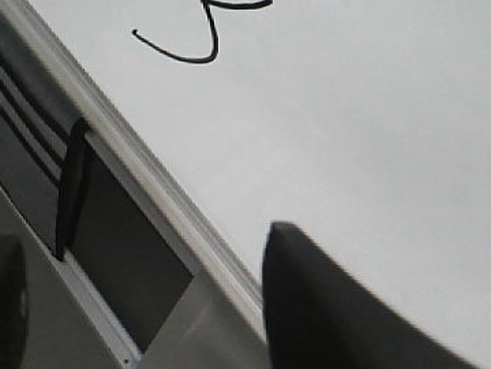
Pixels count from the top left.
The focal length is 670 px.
- How far forward until the jaws are level with the whiteboard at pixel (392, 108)? A rough figure will do.
- about 174 mm
- Could you work out how far sideways the hand has to go to line up with the whiteboard? A rough figure will do.
- right 108 mm
